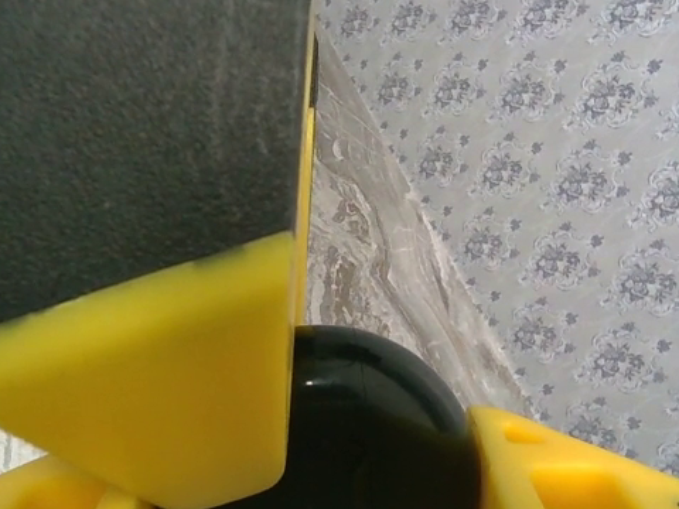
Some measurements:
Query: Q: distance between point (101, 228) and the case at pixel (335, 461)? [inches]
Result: Approximately 1.6 inches.
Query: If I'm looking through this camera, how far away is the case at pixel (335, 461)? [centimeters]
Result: Maybe 7.3 centimeters.
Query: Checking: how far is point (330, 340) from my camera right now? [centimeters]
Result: It's about 7.8 centimeters away.
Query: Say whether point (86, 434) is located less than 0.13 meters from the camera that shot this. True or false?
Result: true
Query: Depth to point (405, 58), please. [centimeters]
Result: 69.8 centimeters, roughly.
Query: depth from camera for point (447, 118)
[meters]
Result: 0.670 meters or so.
